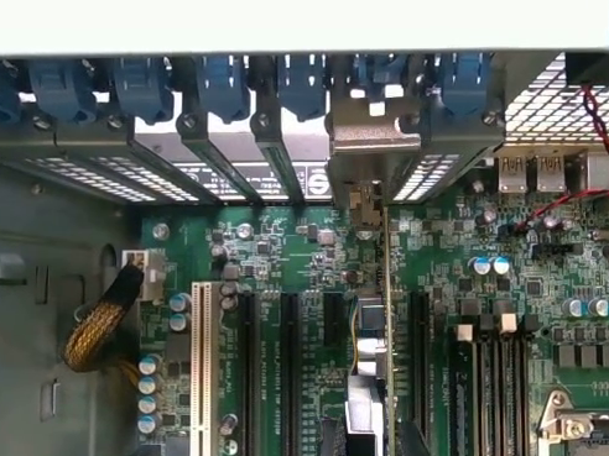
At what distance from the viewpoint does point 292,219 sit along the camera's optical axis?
24.2 centimetres

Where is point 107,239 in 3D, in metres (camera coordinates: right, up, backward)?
(-0.091, -0.005, -0.228)

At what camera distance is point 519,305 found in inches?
9.06

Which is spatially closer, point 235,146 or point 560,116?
point 235,146

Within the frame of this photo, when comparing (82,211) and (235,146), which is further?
(82,211)

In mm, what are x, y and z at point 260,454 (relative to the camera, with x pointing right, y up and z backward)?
(-21, -108, -229)

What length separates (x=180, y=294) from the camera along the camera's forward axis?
236 millimetres

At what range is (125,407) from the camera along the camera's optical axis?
23.4 centimetres

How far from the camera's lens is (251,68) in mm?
130

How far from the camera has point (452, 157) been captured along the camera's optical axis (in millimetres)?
151

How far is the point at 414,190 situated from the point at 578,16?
0.381 ft

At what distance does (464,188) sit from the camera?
0.236 metres

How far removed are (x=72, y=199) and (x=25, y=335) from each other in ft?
0.188

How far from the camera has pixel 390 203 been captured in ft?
0.770

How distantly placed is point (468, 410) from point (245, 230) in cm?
13.9

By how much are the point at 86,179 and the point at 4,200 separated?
29mm

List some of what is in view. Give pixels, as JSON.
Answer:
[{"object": "gpu", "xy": [368, 358]}]

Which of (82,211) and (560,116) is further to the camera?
(82,211)
